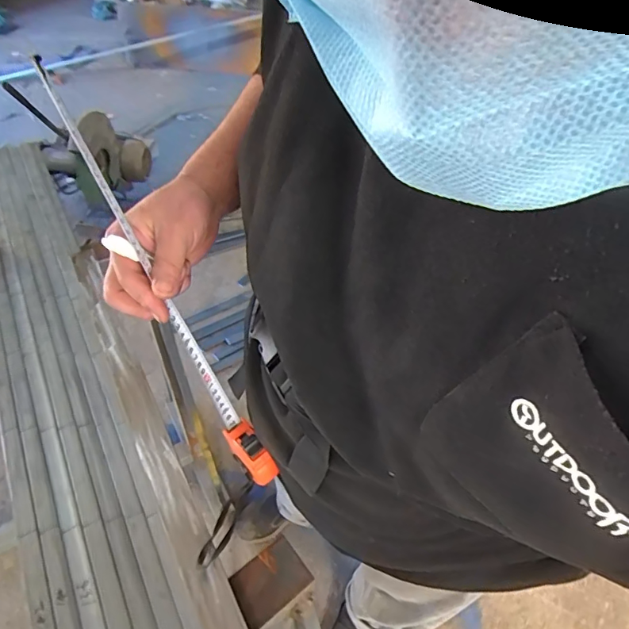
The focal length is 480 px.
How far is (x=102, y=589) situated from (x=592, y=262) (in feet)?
1.675

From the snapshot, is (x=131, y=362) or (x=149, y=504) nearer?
(x=149, y=504)

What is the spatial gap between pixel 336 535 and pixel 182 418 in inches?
35.25

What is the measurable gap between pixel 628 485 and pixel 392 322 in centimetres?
13.0

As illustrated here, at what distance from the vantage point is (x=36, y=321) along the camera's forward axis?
70.3cm

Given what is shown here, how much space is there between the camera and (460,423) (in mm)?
246

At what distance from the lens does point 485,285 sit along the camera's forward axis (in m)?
0.219

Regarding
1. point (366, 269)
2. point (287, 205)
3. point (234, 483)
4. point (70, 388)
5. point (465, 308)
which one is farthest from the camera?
point (234, 483)

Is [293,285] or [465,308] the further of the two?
[293,285]

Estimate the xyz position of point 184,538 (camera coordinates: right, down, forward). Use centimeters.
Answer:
(-13.1, 22.7, 48.4)

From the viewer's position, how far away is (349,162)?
10.48 inches

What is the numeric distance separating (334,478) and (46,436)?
1.299ft

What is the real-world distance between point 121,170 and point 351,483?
87.47 inches

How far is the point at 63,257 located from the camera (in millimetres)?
813

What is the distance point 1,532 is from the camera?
1.242m

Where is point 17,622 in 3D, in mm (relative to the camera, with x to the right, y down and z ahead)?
(-720, 745, 1162)

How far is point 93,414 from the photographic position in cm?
59.6

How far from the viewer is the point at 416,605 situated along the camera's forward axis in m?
0.652

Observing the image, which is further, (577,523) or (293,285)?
(293,285)

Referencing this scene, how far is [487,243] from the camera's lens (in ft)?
0.703

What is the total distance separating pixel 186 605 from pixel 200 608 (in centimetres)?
1.6

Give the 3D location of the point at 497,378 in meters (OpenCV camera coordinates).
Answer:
(0.087, 0.030, 0.226)

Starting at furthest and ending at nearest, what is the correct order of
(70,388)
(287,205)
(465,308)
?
(70,388)
(287,205)
(465,308)
